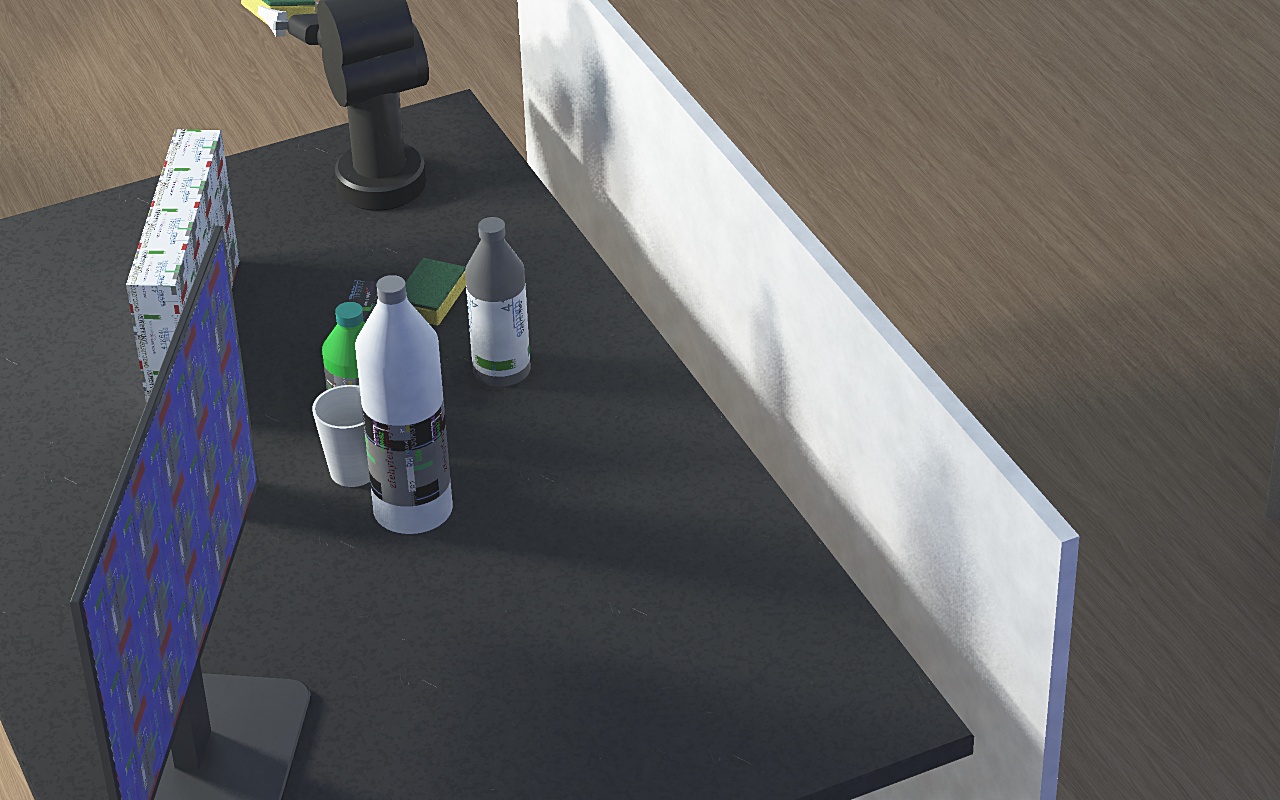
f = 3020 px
Operator: Depth reading at the sponge at pixel x=435, y=288?
Robot: 3.61 meters
Operator: Depth reading at the box at pixel x=178, y=241?
Robot: 3.42 meters
Operator: Depth reading at the spot at pixel x=245, y=129?
Robot: 5.08 meters
